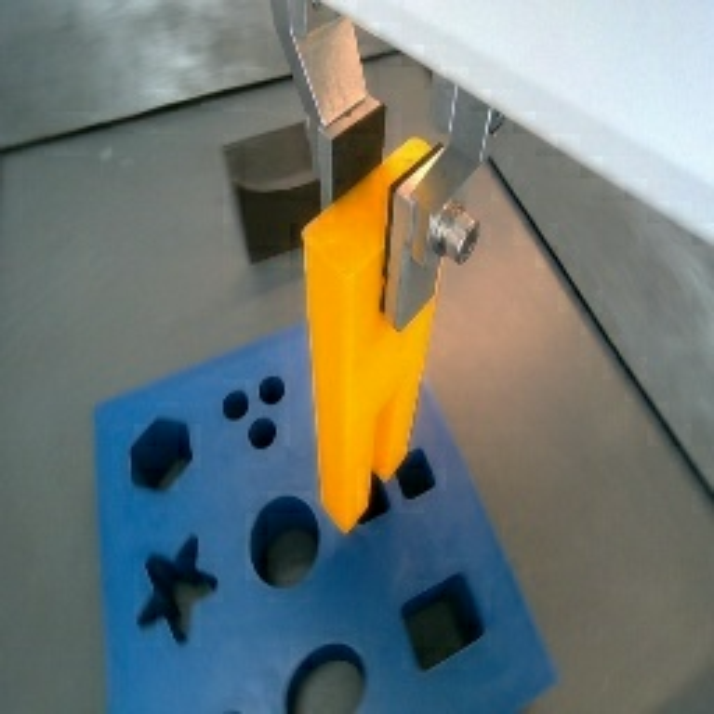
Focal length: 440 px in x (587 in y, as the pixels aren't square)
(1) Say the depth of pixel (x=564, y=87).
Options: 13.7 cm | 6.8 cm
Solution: 6.8 cm
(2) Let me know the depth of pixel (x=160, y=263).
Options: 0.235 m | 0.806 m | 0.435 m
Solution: 0.435 m
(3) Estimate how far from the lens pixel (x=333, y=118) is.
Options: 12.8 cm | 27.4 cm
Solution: 12.8 cm
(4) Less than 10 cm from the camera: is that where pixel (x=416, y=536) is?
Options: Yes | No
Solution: No
